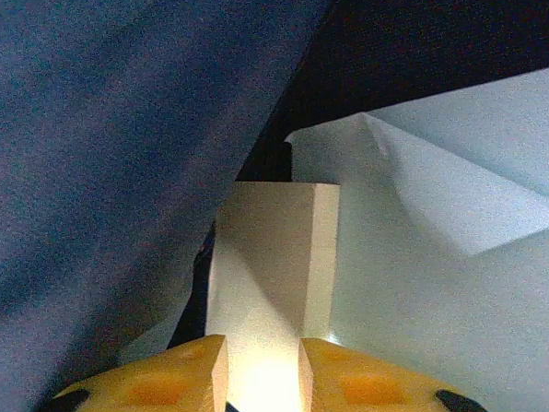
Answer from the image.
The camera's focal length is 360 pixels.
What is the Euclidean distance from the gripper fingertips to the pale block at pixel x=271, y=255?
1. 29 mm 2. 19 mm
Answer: 1.
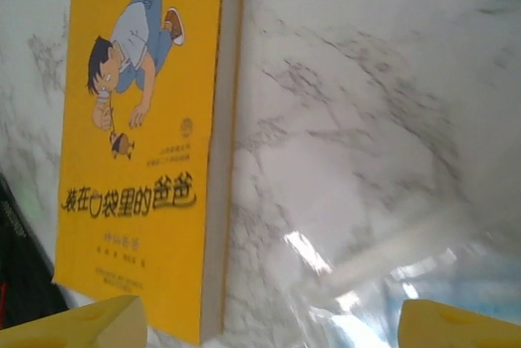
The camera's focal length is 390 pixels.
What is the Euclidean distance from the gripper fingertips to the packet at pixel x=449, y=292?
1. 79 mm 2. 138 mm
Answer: 1.
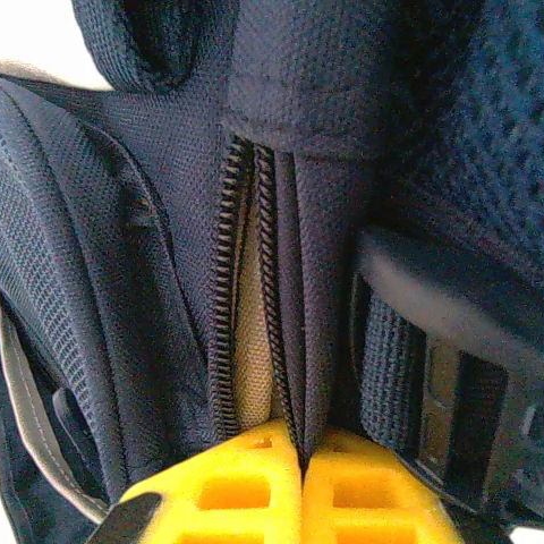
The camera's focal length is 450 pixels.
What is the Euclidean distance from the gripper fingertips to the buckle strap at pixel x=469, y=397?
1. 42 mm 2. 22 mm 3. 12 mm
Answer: 1.
